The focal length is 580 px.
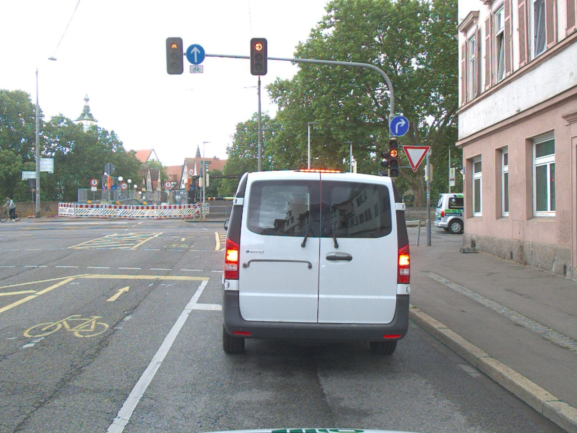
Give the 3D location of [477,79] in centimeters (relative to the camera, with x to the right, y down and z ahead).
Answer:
(565, -391, 1743)

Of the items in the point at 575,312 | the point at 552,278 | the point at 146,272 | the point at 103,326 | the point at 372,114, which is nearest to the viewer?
the point at 103,326

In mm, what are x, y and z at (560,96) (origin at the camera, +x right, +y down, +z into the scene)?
(5581, -2345, 11959)

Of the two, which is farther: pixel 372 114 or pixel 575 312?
pixel 372 114

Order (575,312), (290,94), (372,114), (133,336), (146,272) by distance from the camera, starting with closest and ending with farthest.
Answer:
(133,336) → (575,312) → (146,272) → (372,114) → (290,94)

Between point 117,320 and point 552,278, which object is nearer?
point 117,320

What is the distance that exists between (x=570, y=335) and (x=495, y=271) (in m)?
6.12

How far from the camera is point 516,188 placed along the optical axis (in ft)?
48.6

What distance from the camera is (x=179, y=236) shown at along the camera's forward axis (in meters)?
24.6

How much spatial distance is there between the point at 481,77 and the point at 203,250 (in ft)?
32.2

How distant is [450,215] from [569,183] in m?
15.2

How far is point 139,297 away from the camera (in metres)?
9.48

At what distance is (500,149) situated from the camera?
53.2 ft

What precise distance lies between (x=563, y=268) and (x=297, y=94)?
3498cm

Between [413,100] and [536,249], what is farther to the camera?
[413,100]

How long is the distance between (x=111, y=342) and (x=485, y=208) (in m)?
13.3

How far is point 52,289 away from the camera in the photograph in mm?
10172

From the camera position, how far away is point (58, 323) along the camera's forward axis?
24.9 feet

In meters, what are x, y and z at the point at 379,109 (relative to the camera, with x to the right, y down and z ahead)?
(7.19, -8.02, 45.70)

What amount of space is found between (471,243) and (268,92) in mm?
29647

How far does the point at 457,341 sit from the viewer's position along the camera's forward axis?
664cm

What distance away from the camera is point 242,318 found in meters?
5.36

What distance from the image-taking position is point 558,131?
40.4 ft
